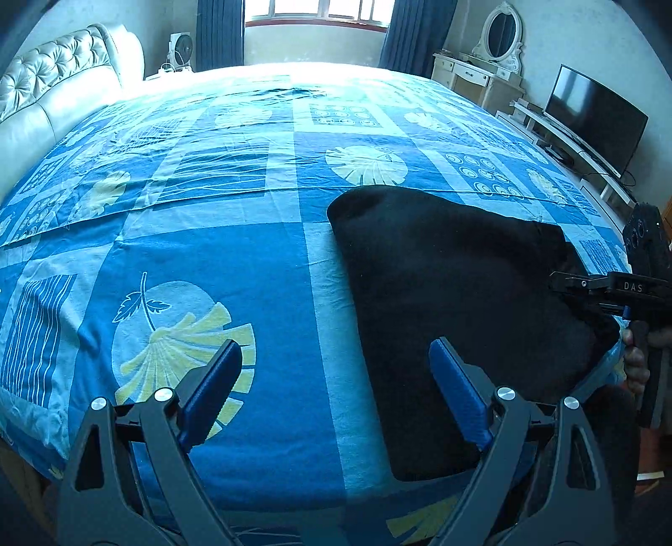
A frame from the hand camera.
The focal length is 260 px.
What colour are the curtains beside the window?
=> The curtains are dark blue.
Compare the spot at column 454, row 289 with the dressing table at column 482, row 75: which one is closer to the camera?
=> The spot at column 454, row 289
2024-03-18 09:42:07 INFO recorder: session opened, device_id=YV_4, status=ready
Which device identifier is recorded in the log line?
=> YV_4
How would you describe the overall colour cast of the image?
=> A cool, bluish tint
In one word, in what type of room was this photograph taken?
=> Bedroom
